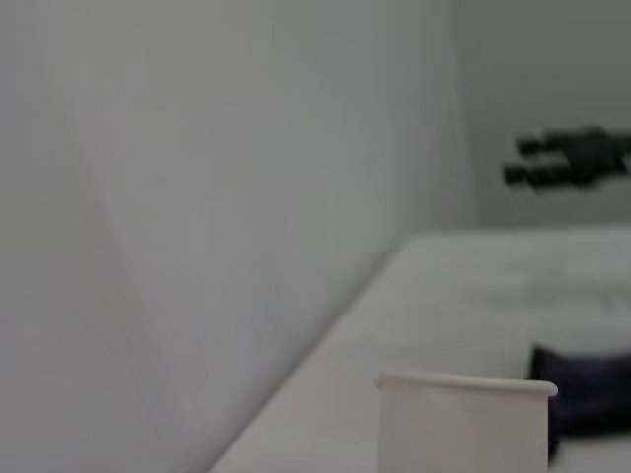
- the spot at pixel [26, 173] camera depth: 0.359 meters
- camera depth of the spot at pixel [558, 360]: 0.531 meters
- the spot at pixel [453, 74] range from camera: 1.005 meters
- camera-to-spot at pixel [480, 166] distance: 1.075 meters
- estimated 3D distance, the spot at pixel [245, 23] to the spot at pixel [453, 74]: 0.558 meters
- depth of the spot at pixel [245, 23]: 0.540 meters
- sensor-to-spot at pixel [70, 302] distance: 0.386 meters
